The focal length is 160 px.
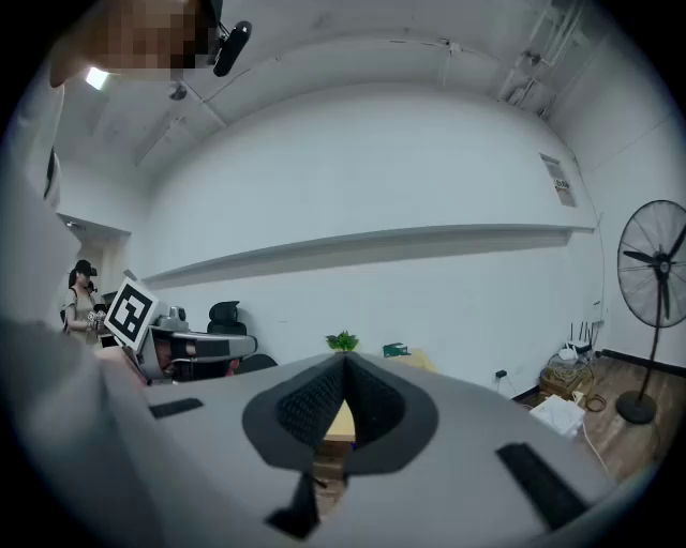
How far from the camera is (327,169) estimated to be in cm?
98.5

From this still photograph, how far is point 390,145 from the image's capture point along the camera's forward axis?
943 mm

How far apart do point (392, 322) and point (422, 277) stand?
1.175ft

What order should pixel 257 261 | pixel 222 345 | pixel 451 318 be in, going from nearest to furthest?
1. pixel 222 345
2. pixel 451 318
3. pixel 257 261

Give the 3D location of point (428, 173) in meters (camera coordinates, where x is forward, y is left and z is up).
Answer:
(0.892, -0.548, 0.649)

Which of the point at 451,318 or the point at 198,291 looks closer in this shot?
the point at 451,318

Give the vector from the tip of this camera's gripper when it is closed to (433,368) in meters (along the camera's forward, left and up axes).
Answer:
(0.577, -0.455, -0.431)

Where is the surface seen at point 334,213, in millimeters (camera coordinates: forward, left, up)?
(953, 58, 363)

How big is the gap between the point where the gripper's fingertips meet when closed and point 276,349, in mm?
1265

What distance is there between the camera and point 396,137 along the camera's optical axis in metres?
0.943

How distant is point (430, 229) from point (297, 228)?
84.3cm

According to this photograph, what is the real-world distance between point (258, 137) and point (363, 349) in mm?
1991

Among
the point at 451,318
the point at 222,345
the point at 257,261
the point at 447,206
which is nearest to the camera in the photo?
the point at 222,345

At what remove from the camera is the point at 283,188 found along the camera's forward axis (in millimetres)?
1022

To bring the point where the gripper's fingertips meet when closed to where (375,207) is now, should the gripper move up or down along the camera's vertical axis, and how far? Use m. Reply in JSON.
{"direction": "up", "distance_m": 0.449}

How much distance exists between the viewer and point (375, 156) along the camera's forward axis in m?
0.948

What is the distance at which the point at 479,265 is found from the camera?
95.1cm

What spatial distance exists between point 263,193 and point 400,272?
3.704 feet

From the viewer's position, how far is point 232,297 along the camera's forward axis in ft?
4.006

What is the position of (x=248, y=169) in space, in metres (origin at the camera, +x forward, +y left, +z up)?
(1.095, 0.801, 0.861)

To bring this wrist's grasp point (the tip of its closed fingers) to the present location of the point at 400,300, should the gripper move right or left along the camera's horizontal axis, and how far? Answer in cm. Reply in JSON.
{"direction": "right", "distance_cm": 37.3}

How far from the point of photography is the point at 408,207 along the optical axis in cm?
89.4

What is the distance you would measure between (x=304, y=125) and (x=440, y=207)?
124.8 cm

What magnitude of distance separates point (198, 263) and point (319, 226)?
3.921 ft

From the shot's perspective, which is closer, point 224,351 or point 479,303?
point 224,351

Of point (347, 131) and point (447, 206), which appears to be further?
point (347, 131)

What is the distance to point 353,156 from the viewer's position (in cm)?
96.9
